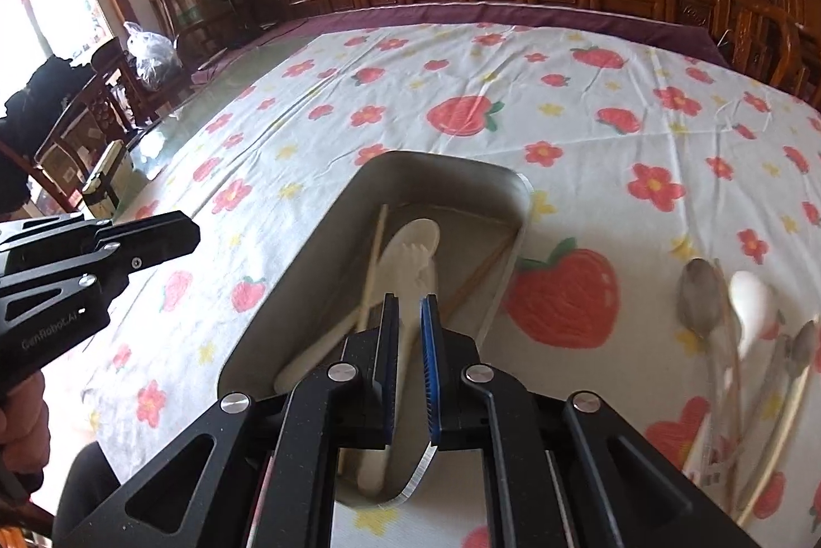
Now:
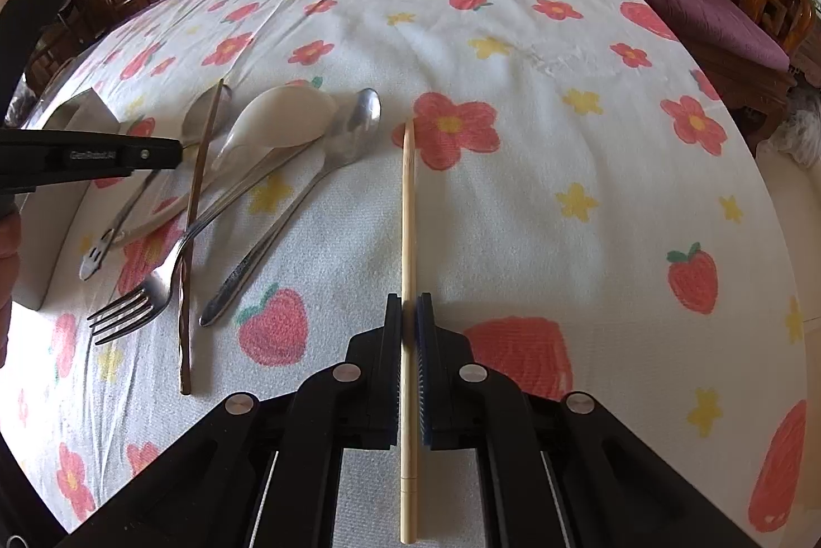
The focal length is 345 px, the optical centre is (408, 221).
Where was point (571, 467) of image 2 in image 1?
on the gripper
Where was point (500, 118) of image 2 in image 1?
out of view
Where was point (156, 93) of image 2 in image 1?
[573, 206]
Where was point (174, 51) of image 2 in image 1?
[544, 134]
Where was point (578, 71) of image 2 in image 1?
out of view
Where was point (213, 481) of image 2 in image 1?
on the gripper
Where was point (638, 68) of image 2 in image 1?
out of view
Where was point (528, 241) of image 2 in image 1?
out of view
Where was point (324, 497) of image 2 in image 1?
on the gripper
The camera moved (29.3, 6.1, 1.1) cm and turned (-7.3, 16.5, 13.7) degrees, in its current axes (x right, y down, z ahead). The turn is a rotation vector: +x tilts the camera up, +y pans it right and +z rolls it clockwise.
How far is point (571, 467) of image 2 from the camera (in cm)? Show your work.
In image 1: it moves with the camera, so can't triangulate
Depth ≈ 5.1 cm
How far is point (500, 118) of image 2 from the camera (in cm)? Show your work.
In image 1: out of view, so can't triangulate
Depth ≈ 17.4 cm
